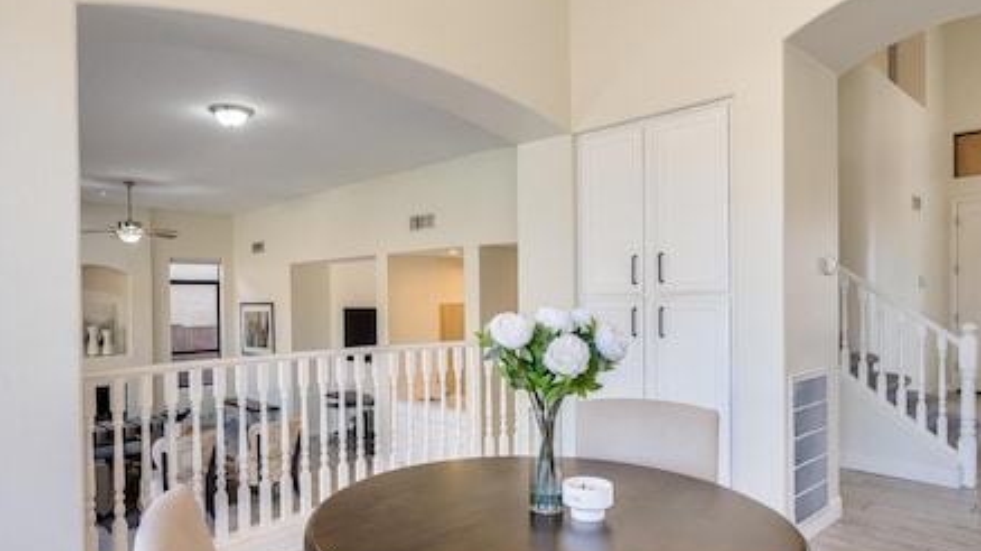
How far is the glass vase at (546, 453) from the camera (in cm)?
146.3
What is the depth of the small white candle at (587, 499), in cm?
140.7
